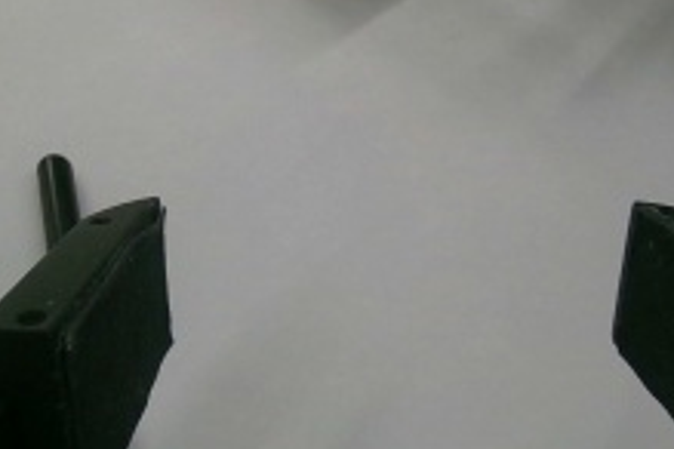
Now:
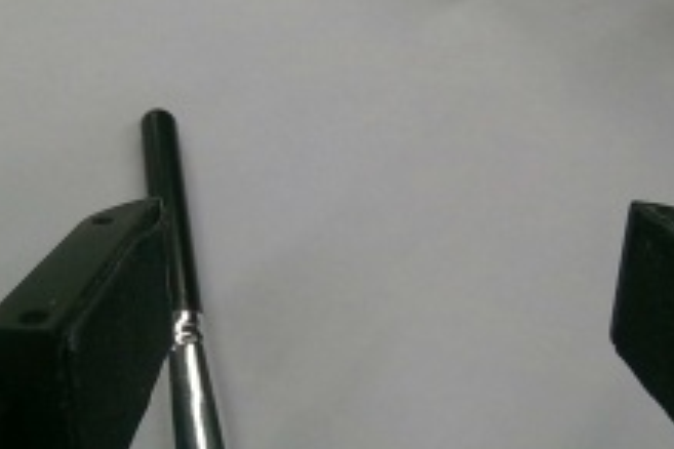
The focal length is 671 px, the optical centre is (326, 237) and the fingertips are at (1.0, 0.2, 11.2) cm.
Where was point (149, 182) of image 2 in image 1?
[45, 221]
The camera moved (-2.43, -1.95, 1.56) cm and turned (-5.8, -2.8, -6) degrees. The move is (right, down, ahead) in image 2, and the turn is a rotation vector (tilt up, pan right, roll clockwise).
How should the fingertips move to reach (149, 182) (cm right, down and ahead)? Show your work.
Match in image 1: (45, 221)
Lens distortion: small
Without the rotation = (45, 221) rotated by (5.8, 2.8, 6) degrees = (87, 126)
Parallax in x = 87 - 149 = -62 px
Pixels from centre = 87 - 326 = -239 px
Depth = (focal length * move right - pixels from centre * move ahead) / parallax = (671 * (-2.43) - (-239) * 1.56) / (-62) = (-1630.53 - (-372.84)) / (-62) = -1257.69 / (-62) = 20.3 cm
Right of the camera = (x - centre x) * depth / focal length = (149 - 326) * 20.3 / 671 = -5.4 cm
Down from the camera = (y - centre y) * depth / focal length = (182 - 237) * 20.3 / 671 = -1.7 cm
From the fingertips = (right, down, depth) - fingertips = (-5.4, -1.7, 20.3) - (1.0, 0.2, 11.2) = (-6.4, -1.9, 9.1) cm
Between the fingers? no
